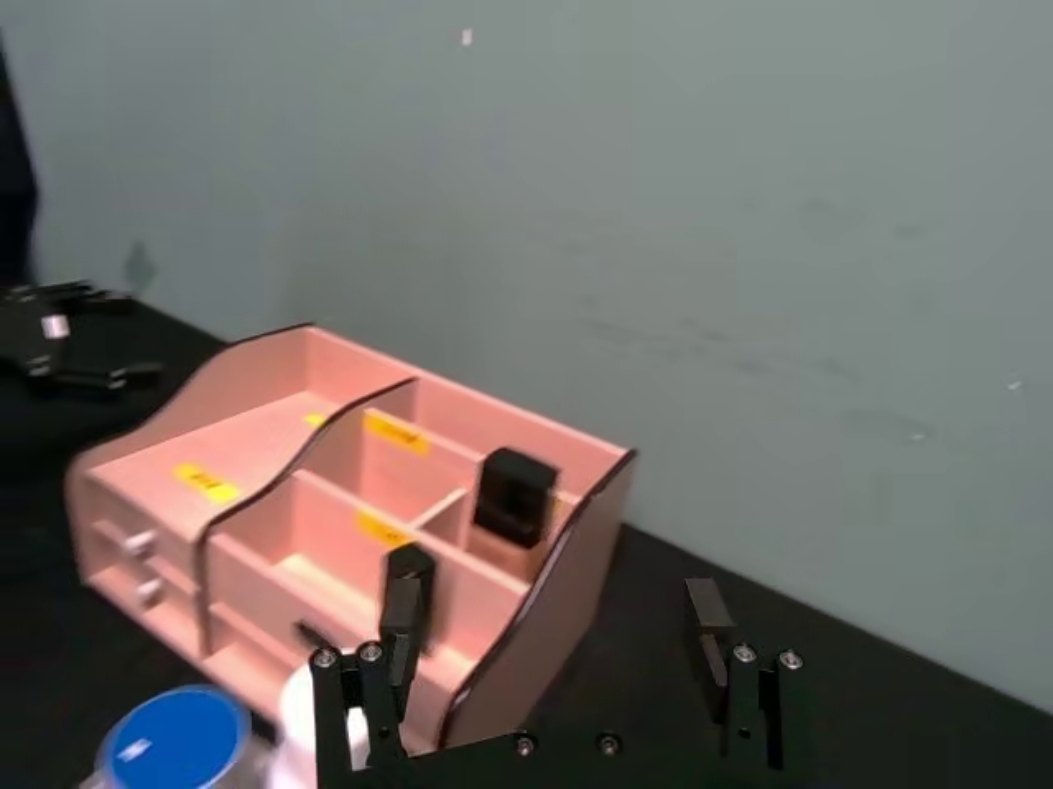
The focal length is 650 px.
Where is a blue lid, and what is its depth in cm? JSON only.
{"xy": [165, 740], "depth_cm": 27.0}
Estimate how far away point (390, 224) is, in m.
0.62
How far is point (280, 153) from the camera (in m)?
0.66
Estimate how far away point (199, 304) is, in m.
0.80
